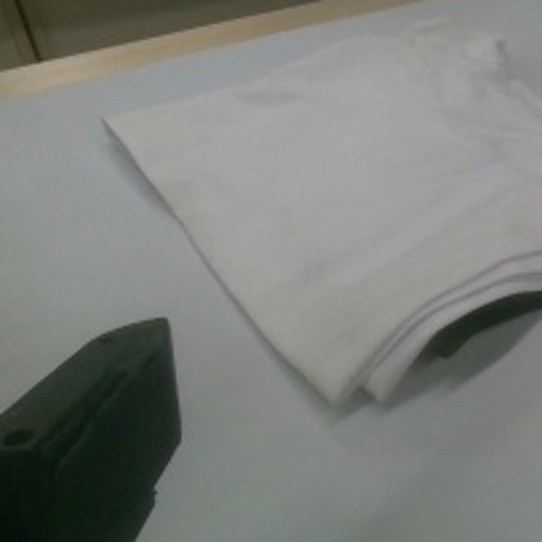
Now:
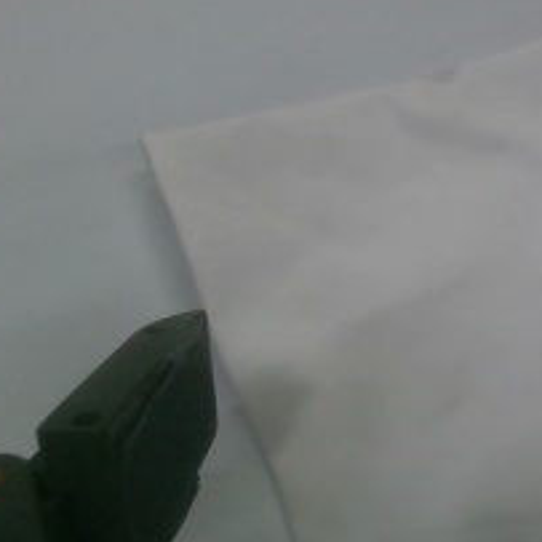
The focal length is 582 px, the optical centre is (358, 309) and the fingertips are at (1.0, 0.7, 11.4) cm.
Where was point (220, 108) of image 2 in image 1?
[147, 107]
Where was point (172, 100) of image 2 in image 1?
[121, 109]
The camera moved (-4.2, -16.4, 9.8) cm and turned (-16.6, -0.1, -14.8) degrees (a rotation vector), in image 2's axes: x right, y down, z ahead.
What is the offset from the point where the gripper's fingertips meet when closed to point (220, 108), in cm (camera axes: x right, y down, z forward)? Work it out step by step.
Same point in image 1: (147, 107)
Lens distortion: small
With the camera's turn undone = (147, 107) rotated by (16.6, 0.1, 14.8) degrees = (204, -168)
Disparity in y = -168 - 108 = -276 px
Pixels from centre = -168 - 309 = -477 px
Depth = (focal length · move down - pixels from centre · move ahead) / disparity = (582 · (-16.4) - (-477) · 9.8) / (-276) = (-9544.8 - (-4674.6)) / (-276) = -4870.2 / (-276) = 17.6 cm
Right of the camera = (x - centre x) · depth / focal length = (220 - 358) · 17.6 / 582 = -4.2 cm
Down from the camera = (y - centre y) · depth / focal length = (108 - 309) · 17.6 / 582 = -6.1 cm
Offset = (right, down, depth) - fingertips = (-4.2, -6.1, 17.6) - (1.0, 0.7, 11.4) = (-5.2, -6.8, 6.2) cm
Between the fingers? no
